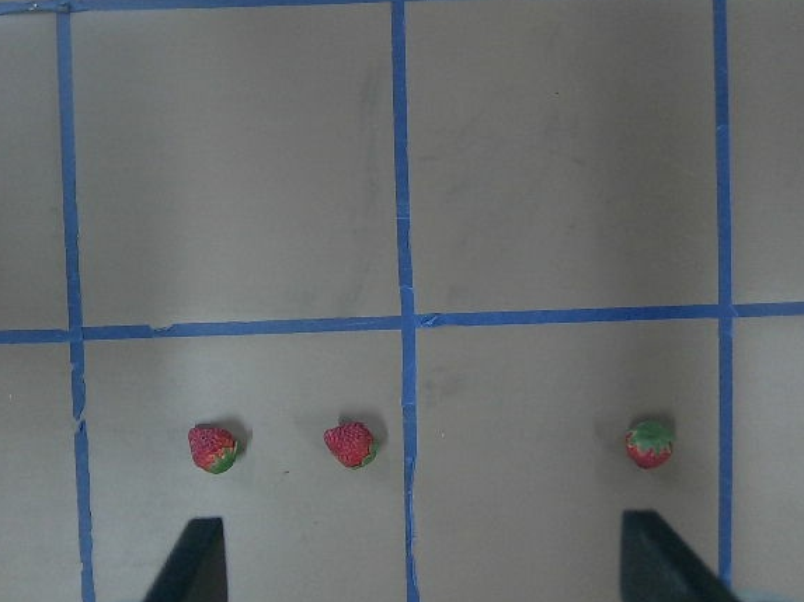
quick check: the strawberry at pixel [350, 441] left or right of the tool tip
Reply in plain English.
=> To grasp the strawberry at pixel [350, 441], the jaws have to slide left.
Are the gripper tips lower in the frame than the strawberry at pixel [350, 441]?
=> Yes.
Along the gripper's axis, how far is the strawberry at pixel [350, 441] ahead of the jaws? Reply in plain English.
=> The gripper's remaining advance to be level with the strawberry at pixel [350, 441] is 0.287 meters.
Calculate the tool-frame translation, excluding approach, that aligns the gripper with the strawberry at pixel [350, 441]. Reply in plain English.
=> The sideways and vertical offset from the gripper's axis to the strawberry at pixel [350, 441] is 0.029 meters to the left and 0.074 meters down.
